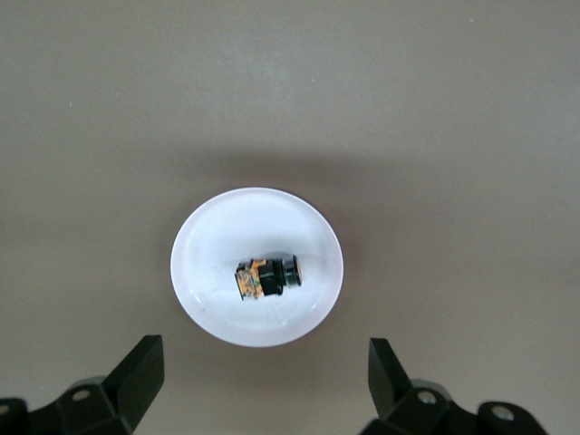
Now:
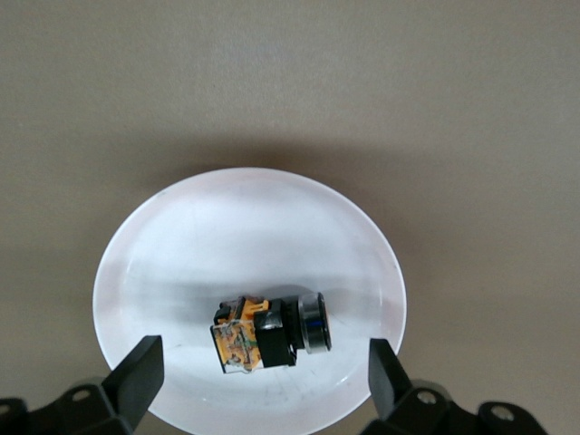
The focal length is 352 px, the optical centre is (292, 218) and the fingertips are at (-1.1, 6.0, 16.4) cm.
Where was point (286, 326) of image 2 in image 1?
[276, 274]
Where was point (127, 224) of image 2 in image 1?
[189, 220]
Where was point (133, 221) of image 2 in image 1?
[192, 218]
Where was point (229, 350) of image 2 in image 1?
[245, 286]
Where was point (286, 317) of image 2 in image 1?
[276, 268]
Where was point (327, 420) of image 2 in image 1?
[304, 330]
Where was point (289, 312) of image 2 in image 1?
[277, 265]
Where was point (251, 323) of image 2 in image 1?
[256, 271]
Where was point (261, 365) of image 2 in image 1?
[263, 295]
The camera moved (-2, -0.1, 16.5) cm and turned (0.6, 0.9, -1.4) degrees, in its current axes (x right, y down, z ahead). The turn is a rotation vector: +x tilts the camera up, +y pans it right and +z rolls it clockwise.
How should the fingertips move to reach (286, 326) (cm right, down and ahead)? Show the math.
Match in image 1: (276, 274)
Lens distortion: small
Corrected for the turn = (276, 274) rotated by (-0.6, -0.9, 1.4) degrees = (269, 277)
Disparity in y = 277 − 326 = -49 px
Pixels from centre = 277 − 218 = 59 px
Depth = (focal length × move down − pixels from centre × move ahead) / disparity = (352 × (-0.1) − 59 × 16.5) / (-49) = (-35.2 − 973.5) / (-49) = -1008.7 / (-49) = 20.6 cm
Right of the camera = (x − centre x) × depth / focal length = (286 − 292) × 20.6 / 352 = -0.4 cm
Down from the camera = (y − centre y) × depth / focal length = (326 − 218) × 20.6 / 352 = 6.3 cm
Offset = (right, down, depth) − fingertips = (-0.4, 6.3, 20.6) − (-1.1, 6.0, 16.4) = (0.7, 0.3, 4.2) cm
Between the fingers? no
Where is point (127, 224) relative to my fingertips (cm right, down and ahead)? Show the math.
Match in image 1: (189, 220)
Lens distortion: small
Corrected for the turn = (189, 220) rotated by (-0.6, -0.9, 1.4) degrees = (183, 221)
Disparity in x = 183 − 127 = 56 px
Pixels from centre = 183 − 292 = -109 px
Depth = (focal length × move right − pixels from centre × move ahead) / disparity = (352 × (-2) − (-109) × 16.5) / 56 = (-704 − (-1798.5)) / 56 = 1094.5 / 56 = 19.5 cm
Right of the camera = (x − centre x) × depth / focal length = (127 − 292) × 19.5 / 352 = -9.1 cm
Down from the camera = (y − centre y) × depth / focal length = (224 − 218) × 19.5 / 352 = 0.3 cm
Offset = (right, down, depth) − fingertips = (-9.1, 0.3, 19.5) − (-1.1, 6.0, 16.4) = (-8.0, -5.7, 3.1) cm
Between the fingers? no
